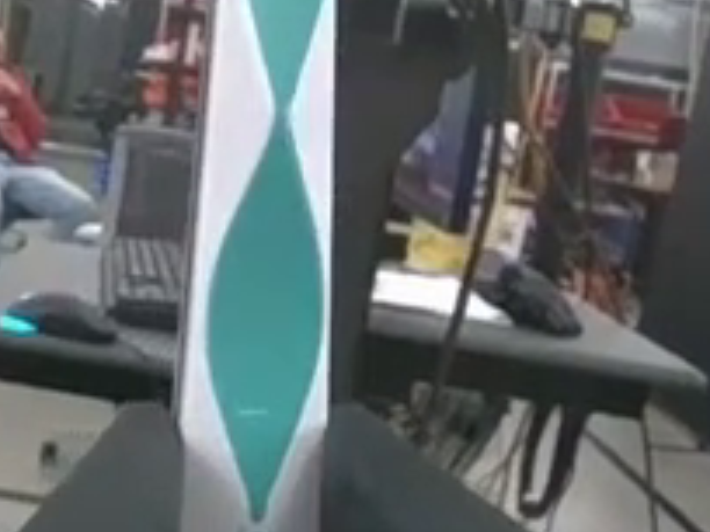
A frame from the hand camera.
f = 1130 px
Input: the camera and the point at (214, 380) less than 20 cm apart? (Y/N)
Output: Y
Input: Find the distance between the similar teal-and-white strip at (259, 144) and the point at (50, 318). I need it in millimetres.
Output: Somewhere around 1143 mm.
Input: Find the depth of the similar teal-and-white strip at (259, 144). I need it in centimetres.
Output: About 10.2 cm from the camera.
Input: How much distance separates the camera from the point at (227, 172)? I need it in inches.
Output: I'd estimate 4.0 in.
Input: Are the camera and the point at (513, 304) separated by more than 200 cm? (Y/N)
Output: N
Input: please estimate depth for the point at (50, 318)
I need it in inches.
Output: Looks like 47.1 in.
